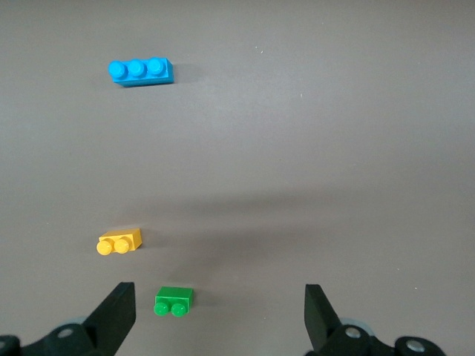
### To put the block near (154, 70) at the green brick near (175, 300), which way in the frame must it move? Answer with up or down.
down

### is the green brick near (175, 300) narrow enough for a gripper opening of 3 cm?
no

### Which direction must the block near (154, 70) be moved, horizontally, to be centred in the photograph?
right

